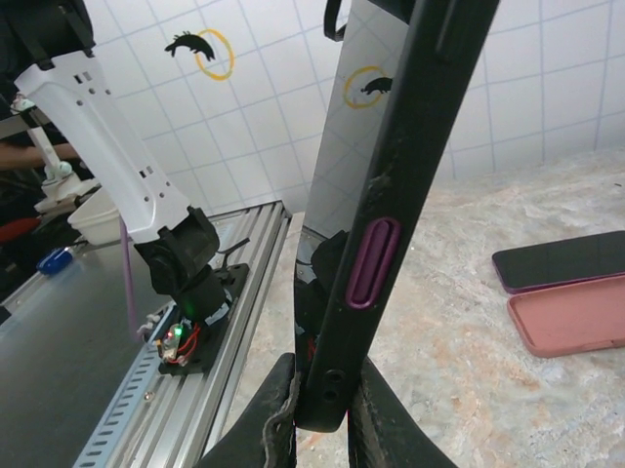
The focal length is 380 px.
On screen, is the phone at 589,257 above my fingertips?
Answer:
Yes.
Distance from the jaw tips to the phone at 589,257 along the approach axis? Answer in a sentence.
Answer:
Looking down the gripper's axis, the fingertips are behind the phone at 589,257 by 11.2 inches.
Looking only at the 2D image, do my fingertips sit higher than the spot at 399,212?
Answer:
No.
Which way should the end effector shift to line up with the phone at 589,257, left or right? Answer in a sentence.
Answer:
Measured against the claw, the phone at 589,257 lies right.
